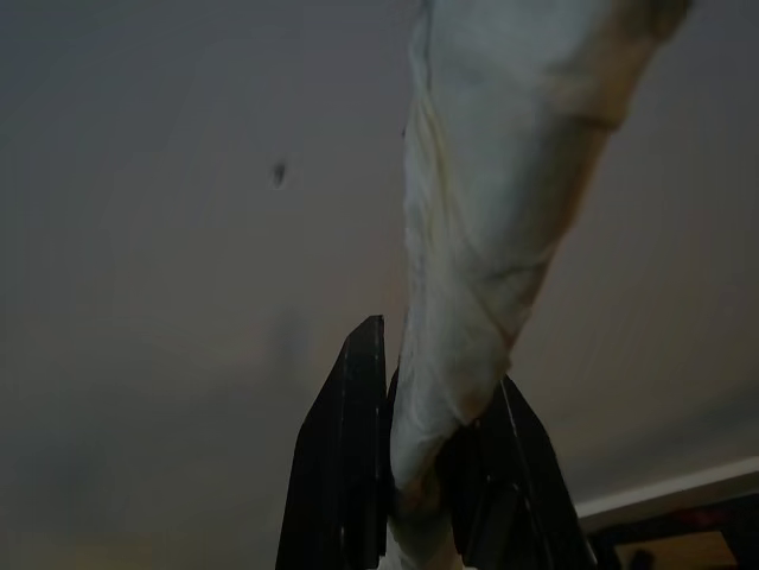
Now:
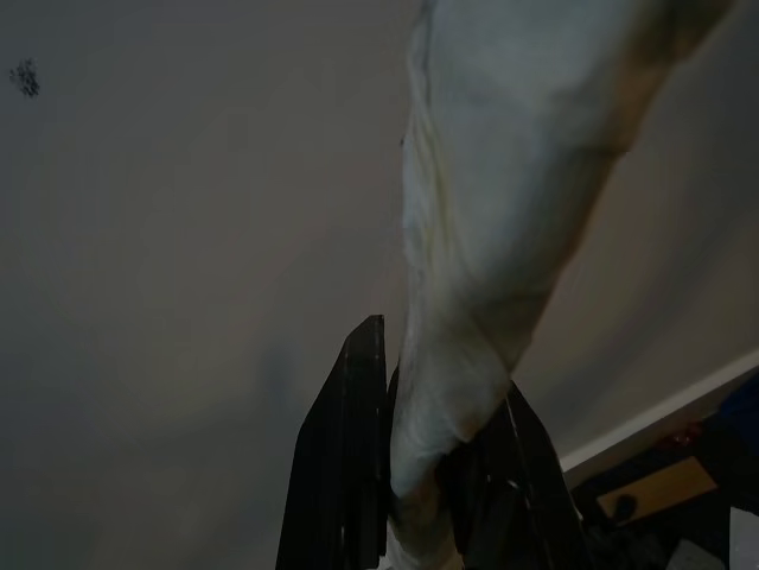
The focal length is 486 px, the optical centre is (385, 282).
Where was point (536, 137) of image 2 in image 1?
on the gripper
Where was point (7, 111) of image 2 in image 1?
[250, 128]
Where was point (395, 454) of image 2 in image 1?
on the gripper
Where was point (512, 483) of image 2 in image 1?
on the gripper
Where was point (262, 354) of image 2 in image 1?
hidden
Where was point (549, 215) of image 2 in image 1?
on the gripper
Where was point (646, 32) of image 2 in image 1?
on the gripper
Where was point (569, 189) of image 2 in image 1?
on the gripper
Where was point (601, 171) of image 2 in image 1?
on the gripper
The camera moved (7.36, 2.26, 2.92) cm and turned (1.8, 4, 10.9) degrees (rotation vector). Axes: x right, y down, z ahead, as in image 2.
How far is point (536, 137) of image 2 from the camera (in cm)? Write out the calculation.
Match in image 1: it moves with the camera, so can't triangulate
Depth by eye ~ 5.8 cm
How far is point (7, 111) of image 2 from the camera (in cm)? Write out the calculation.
Match in image 1: (250, 128)
Lens distortion: small
Corrected for the turn = (250, 128) rotated by (-1.8, -4, -10.9) degrees = (188, 173)
Parallax in x = 188 - 7 = 181 px
Pixels from centre = 188 - 385 = -197 px
Depth = (focal length * move right - pixels from centre * move ahead) / parallax = (486 * 7.36 - (-197) * 2.92) / 181 = (3576.96 - (-575.24)) / 181 = 4152.2 / 181 = 22.9 cm
